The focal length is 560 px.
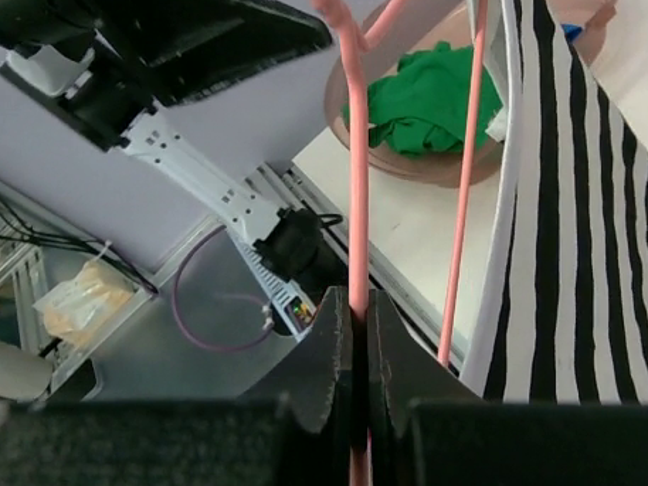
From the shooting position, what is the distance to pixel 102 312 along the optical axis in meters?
1.001

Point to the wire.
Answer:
(352, 156)

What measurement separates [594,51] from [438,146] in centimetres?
23.5

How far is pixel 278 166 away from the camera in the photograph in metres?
1.020

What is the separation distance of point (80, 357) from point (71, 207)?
0.283 m

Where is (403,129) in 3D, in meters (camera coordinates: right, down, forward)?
(0.110, -0.157, 0.755)

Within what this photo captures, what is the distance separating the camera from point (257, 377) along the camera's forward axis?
0.277ft

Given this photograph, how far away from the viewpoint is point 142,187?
92.9cm

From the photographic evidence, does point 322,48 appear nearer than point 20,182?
Yes

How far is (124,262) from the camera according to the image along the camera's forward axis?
0.972 meters

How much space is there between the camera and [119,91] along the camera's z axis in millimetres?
588

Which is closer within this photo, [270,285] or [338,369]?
[338,369]

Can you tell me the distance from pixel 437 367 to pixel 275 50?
181 millimetres

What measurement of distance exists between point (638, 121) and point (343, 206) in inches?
16.80

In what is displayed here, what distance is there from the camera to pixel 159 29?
231 mm

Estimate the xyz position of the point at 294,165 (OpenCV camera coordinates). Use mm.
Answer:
(-51, -138, 983)

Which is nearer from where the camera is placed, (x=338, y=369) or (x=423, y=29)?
(x=338, y=369)

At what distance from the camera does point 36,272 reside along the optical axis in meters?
1.249
